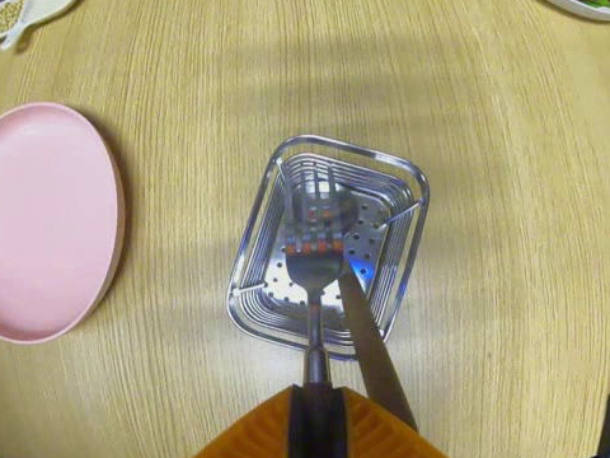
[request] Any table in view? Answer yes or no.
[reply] yes
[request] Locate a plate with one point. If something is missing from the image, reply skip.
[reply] [32, 222]
